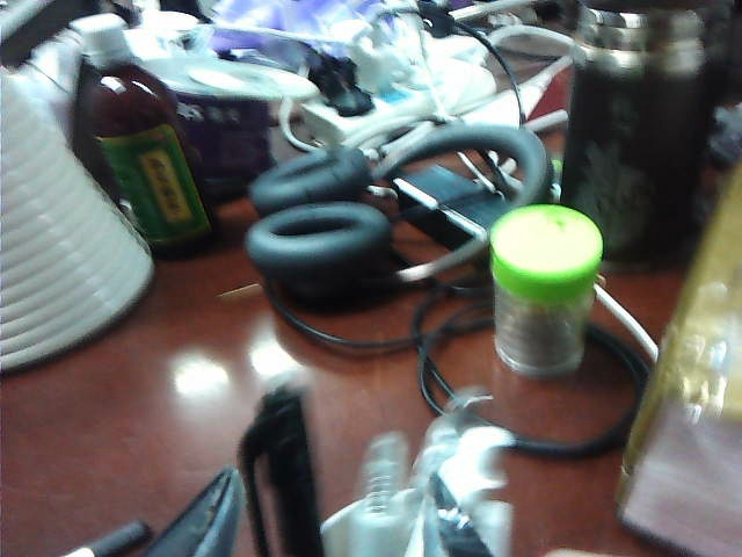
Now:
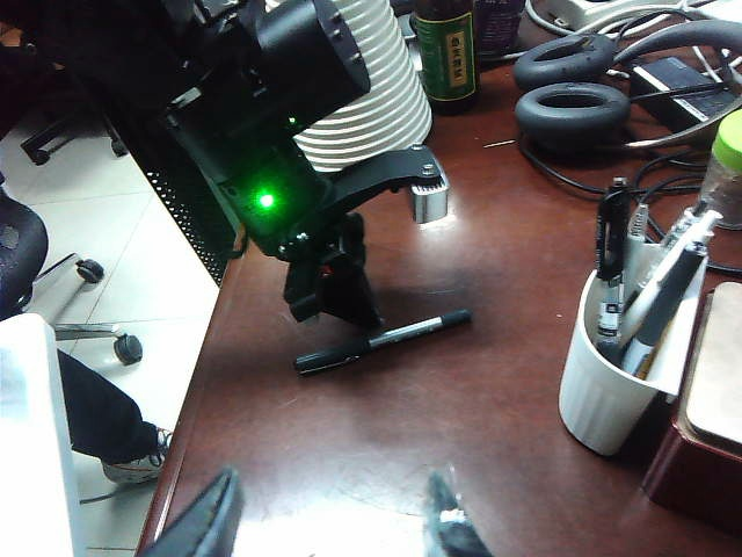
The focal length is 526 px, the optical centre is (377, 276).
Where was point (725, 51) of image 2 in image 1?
[492, 154]
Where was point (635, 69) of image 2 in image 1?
[397, 182]
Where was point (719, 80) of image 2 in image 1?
[491, 186]
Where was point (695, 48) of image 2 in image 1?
[460, 154]
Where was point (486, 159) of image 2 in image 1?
[222, 315]
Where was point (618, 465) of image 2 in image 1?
out of view
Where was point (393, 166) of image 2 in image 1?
moved
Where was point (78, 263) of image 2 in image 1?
out of view
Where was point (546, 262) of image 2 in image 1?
hidden
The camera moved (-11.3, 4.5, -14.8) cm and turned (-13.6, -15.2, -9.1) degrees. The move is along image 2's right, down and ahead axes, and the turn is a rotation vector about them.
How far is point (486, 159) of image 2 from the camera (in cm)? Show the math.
Match in image 1: (222, 315)
Lens distortion: small
With the camera's turn undone = (222, 315) rotated by (13.6, 15.2, 9.1) degrees = (370, 177)
Disparity in x = 370 - 486 = -116 px
Pixels from centre = 370 - 377 = -7 px
Depth = (focal length · move right - pixels from centre · move ahead) / disparity = (526 · (-11.3) - (-7) · (-14.8)) / (-116) = (-5943.8 - 103.6) / (-116) = -6047.4 / (-116) = 52.1 cm
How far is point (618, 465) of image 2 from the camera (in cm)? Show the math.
Match in image 1: out of view, so can't triangulate
Depth ≈ 31.5 cm
